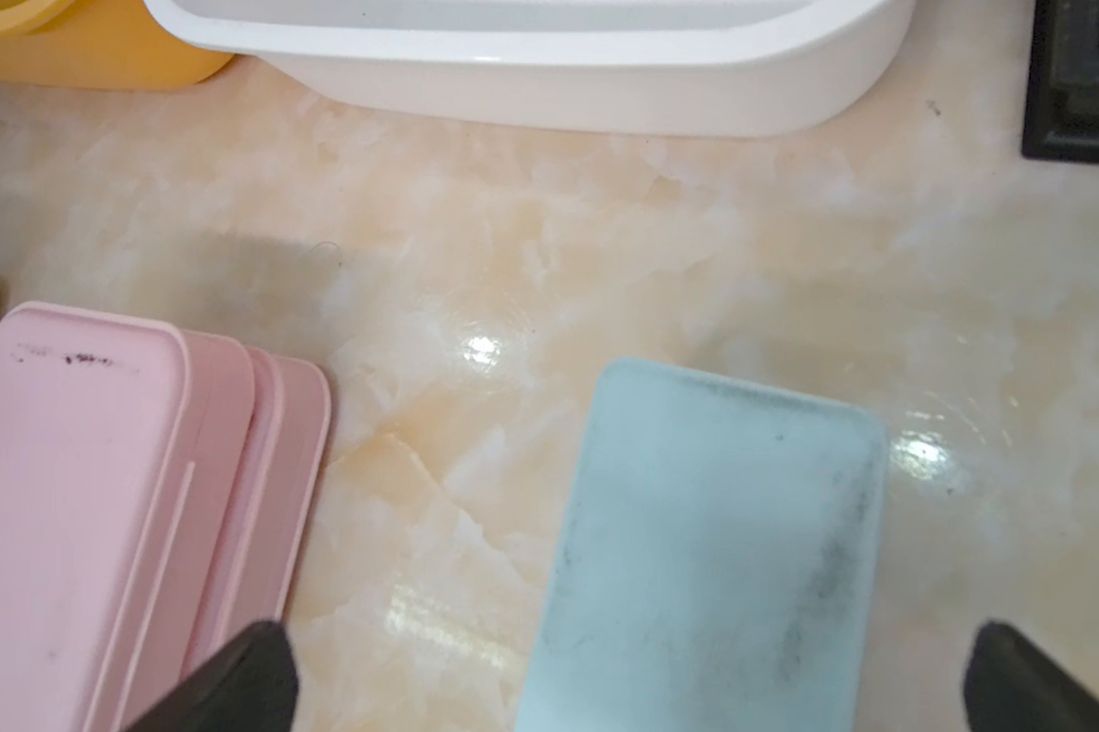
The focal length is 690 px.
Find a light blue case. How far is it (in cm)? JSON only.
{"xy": [685, 713], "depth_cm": 13.3}
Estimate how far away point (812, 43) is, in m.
0.140
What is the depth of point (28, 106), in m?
0.345
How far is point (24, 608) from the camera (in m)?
0.180
